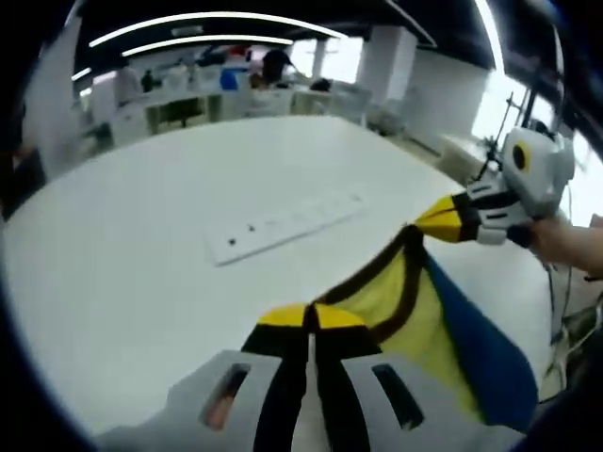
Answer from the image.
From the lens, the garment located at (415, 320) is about 0.175 meters away.
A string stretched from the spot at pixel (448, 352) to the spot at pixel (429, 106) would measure 4.900 meters.
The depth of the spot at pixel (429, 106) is 3.357 meters.
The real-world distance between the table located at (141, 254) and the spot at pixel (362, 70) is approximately 4.665 meters.
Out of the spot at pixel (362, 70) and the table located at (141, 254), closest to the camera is the table located at (141, 254).
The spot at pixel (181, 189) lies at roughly 0.303 meters from the camera.
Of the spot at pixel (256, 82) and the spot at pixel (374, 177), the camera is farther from the spot at pixel (256, 82).
